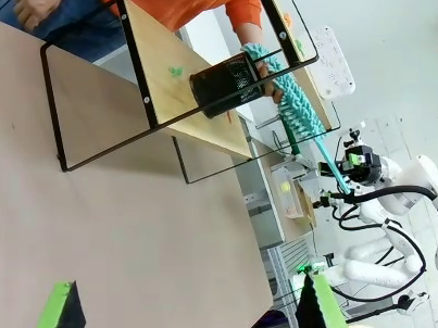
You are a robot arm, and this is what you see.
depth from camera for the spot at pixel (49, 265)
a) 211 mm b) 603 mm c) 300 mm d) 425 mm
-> d)
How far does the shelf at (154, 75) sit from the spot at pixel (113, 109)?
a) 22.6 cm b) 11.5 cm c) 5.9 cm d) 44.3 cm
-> a)
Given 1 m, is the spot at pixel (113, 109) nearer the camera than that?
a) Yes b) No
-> a)
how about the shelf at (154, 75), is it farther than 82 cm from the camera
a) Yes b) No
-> b)
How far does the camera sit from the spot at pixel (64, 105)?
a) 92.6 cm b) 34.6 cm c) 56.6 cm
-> c)
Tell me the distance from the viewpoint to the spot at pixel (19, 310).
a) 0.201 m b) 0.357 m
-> b)
